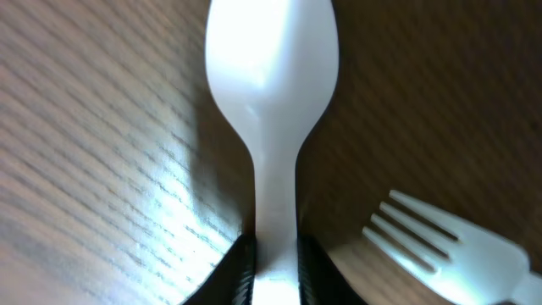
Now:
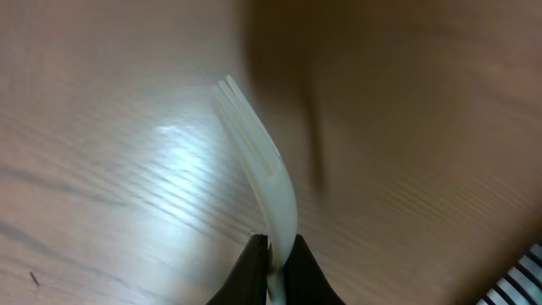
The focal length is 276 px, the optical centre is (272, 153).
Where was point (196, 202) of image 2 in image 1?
out of view
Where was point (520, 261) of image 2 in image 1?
out of view
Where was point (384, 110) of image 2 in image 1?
out of view
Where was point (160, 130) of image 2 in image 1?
out of view
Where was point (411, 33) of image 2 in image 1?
out of view
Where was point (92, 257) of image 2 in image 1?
out of view
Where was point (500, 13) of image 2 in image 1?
out of view
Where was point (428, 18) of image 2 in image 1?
out of view
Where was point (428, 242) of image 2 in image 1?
out of view
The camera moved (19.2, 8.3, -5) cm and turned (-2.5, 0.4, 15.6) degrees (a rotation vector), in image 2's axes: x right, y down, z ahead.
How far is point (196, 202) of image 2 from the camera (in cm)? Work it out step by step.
Same point in image 1: out of view, so can't triangulate
Depth by eye ≈ 19.4 cm
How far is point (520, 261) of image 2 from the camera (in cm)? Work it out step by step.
Same point in image 1: out of view, so can't triangulate
Depth by eye ≈ 23.5 cm
